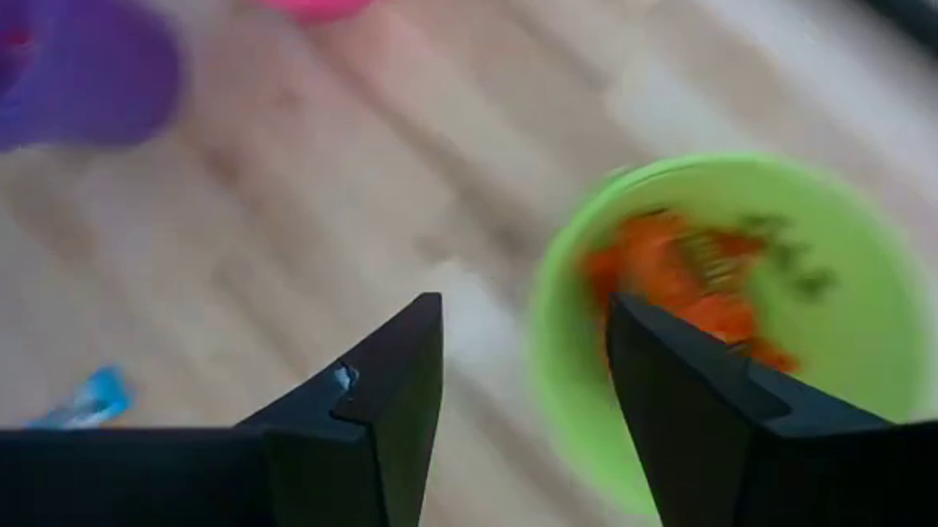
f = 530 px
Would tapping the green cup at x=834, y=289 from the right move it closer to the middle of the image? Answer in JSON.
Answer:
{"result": "yes"}
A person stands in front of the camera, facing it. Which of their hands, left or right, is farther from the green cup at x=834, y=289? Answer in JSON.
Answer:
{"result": "right"}
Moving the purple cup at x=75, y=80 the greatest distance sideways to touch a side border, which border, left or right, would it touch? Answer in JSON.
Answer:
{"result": "right"}
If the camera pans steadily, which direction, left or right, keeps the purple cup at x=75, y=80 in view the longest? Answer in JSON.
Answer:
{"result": "left"}
